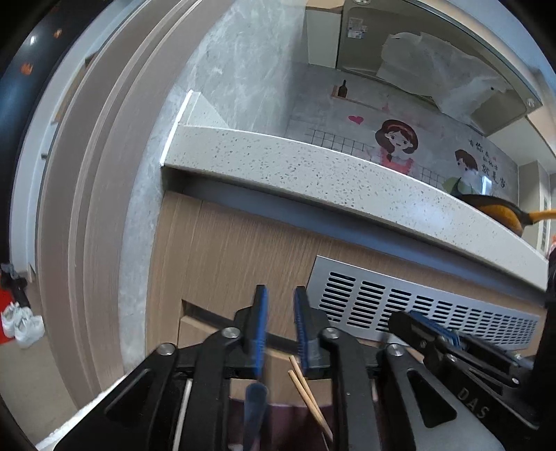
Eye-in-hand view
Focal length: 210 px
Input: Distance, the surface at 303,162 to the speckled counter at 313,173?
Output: 15 mm
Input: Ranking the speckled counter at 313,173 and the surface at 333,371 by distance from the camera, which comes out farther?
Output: the speckled counter at 313,173
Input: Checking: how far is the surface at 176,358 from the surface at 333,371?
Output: 58 mm
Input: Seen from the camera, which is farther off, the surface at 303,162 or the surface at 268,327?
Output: the surface at 268,327
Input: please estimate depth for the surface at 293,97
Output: 714 mm
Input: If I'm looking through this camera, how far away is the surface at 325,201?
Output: 198 mm
